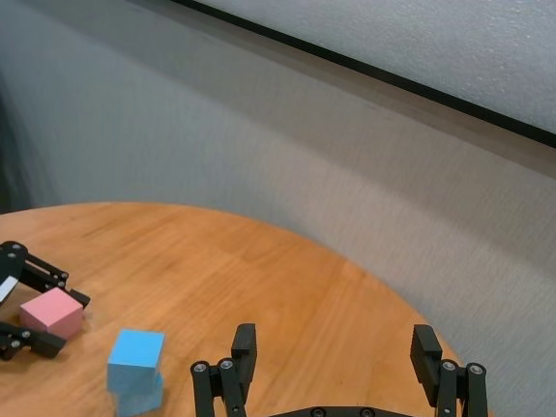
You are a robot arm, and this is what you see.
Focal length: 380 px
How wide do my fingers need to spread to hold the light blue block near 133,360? About 32 mm.
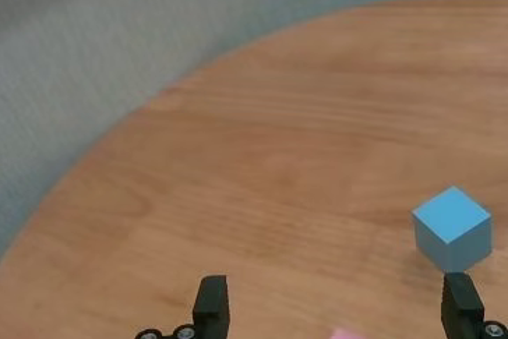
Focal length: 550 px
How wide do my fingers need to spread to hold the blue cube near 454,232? About 42 mm.
